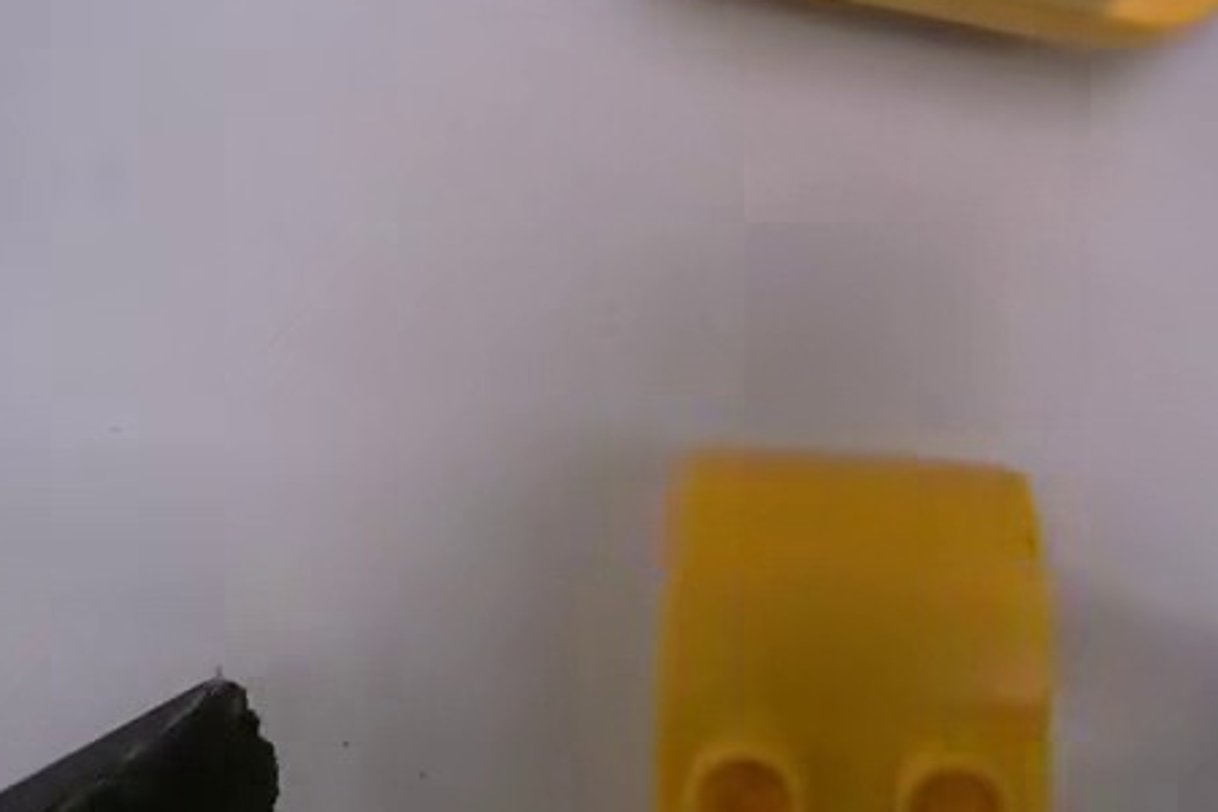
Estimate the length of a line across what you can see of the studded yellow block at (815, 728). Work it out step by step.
True size ≈ 3.1 cm
Endpoints: (653, 726), (1050, 731)
Size in pixels = √((1050 − 653)² + (731 − 726)²) = 397 px
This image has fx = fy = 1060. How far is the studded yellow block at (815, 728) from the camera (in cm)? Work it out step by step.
Depth = focal length × true size ÷ size in pixels = 1060 × 3.1 ÷ 397 = 8.3 cm
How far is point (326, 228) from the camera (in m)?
0.105
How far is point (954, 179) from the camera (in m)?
0.103
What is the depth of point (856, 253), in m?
0.103
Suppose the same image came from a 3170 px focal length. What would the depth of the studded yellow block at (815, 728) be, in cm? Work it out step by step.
Depth = focal length × true size ÷ size in pixels = 3170 × 3.1 ÷ 397 = 24.8 cm
